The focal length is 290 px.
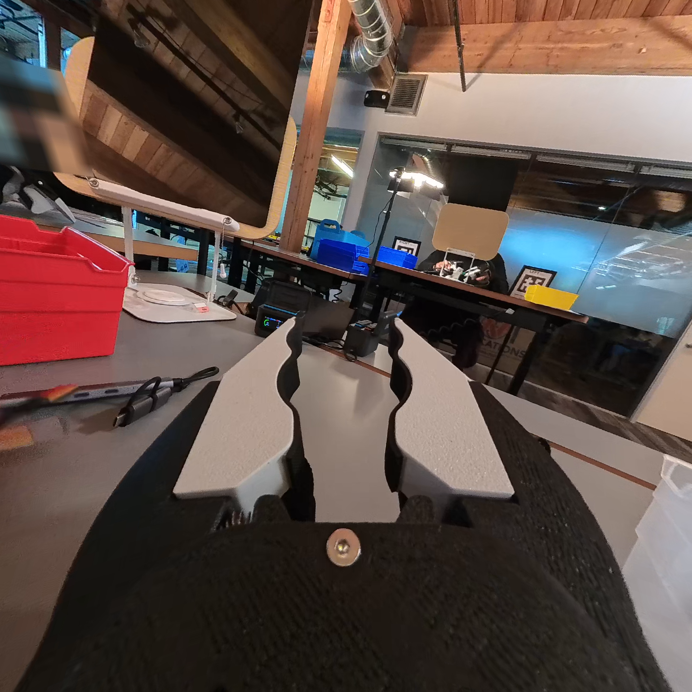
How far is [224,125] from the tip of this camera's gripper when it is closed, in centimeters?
51.6

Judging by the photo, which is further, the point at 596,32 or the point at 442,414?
the point at 596,32

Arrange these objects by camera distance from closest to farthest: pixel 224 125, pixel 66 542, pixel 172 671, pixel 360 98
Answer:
pixel 172 671, pixel 66 542, pixel 224 125, pixel 360 98

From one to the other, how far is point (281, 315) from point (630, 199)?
4.035 meters

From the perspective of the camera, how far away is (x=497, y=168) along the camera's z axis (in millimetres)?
1294

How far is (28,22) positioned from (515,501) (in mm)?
7999

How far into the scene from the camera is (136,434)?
21.7 centimetres

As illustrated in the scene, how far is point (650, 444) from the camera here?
101.17 inches

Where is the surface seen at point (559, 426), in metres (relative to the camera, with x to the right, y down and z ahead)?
(0.339, 0.128, 0.461)

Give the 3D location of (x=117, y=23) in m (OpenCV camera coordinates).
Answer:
(-0.345, -0.486, 0.438)

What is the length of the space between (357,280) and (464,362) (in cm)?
102.3

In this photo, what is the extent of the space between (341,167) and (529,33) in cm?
231.8

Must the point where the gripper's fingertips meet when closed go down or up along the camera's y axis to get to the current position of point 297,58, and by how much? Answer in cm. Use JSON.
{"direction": "up", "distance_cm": 47.6}

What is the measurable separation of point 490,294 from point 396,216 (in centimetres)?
271.2

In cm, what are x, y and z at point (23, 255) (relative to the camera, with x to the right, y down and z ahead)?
(-24.7, -6.9, 22.2)

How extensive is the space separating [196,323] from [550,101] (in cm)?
415.8

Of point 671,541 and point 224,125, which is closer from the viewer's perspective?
point 671,541

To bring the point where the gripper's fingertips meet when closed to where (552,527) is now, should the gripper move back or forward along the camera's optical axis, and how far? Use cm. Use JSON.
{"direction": "back", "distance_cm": 9.7}

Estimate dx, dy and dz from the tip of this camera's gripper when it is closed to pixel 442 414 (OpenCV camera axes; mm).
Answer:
(27, 33, -72)

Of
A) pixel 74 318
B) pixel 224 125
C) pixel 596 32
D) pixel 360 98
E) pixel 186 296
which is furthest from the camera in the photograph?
pixel 360 98

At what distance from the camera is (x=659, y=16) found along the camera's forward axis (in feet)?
8.142

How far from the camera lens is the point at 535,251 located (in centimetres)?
326.2

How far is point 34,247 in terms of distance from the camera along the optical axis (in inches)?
14.29

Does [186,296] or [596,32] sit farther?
[596,32]

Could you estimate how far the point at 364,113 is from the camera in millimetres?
3711

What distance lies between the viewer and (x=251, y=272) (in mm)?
2528

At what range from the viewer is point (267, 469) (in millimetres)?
67
